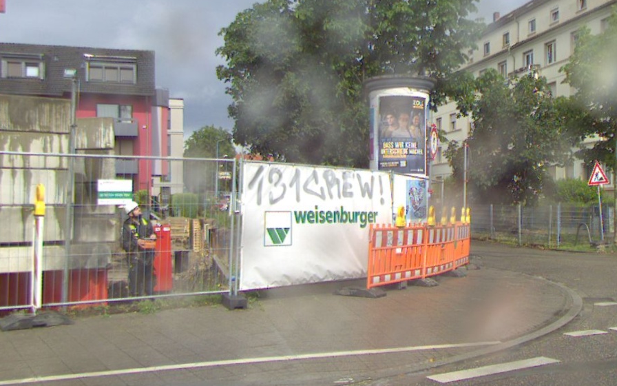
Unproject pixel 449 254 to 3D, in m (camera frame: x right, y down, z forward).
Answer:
(3.03, 1.27, 14.38)

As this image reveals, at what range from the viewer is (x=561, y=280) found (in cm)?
1262

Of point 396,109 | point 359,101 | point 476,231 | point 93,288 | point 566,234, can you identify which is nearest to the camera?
point 93,288

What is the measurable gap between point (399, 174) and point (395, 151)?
0.48 meters

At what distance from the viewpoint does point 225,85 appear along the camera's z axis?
31597 millimetres

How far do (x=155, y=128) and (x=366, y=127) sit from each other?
44217 mm

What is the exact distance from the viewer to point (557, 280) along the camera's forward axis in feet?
41.4

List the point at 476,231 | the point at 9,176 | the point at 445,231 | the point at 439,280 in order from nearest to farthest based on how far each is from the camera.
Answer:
the point at 9,176 < the point at 439,280 < the point at 445,231 < the point at 476,231

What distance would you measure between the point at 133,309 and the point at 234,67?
2193cm

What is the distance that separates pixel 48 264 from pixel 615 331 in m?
7.90

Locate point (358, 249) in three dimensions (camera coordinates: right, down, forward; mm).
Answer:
(856, 917, 11346)

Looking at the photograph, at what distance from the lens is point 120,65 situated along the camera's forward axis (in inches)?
2127

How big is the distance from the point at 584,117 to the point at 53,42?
46094 millimetres

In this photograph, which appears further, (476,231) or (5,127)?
(476,231)

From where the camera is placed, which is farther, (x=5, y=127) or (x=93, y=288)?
(x=93, y=288)

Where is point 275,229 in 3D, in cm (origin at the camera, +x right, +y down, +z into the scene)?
(-47, 52, 1002)

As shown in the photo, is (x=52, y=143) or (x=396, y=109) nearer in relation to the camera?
(x=52, y=143)

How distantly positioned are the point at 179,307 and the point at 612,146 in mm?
17690

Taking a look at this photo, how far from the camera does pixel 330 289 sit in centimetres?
1066

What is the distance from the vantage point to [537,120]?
1189 inches

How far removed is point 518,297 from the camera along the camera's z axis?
10.3 metres

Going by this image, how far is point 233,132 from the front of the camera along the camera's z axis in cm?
3425

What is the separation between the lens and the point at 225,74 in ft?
98.8
